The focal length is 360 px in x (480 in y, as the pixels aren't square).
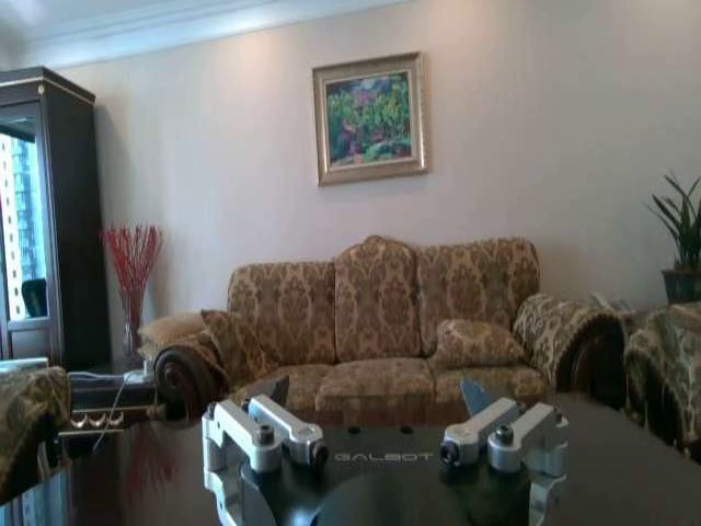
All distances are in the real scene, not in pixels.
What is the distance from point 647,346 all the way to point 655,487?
828 mm

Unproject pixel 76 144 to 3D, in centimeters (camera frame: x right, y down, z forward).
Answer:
(-207.3, -71.3, 263.0)

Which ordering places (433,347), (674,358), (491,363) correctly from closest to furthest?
1. (674,358)
2. (491,363)
3. (433,347)

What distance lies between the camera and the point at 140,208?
9.243ft

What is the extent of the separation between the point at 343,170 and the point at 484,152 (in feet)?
3.316

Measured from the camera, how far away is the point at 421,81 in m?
2.542

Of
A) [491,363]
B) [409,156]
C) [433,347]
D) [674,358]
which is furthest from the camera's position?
[409,156]

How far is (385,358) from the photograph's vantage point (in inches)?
84.15

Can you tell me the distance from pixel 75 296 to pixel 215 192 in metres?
1.138

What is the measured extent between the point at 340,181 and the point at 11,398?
1.953 metres

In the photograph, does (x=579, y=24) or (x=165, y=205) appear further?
(x=165, y=205)

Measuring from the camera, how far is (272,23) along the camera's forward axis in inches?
104.71

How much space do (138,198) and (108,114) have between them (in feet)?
1.864

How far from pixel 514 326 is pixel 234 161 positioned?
7.060ft

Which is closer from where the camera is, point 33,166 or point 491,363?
point 491,363

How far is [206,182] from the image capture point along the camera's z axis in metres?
2.748

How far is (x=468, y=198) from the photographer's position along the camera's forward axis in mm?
2526

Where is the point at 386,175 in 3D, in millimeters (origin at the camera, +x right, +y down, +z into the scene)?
(233, -521, 2593)

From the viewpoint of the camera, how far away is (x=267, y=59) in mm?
2674

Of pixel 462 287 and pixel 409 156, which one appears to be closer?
pixel 462 287

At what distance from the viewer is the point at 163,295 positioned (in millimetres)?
2805

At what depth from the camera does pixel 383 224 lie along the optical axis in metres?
2.599

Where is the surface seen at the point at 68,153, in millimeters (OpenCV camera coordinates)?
(-2073, -640, 2560)
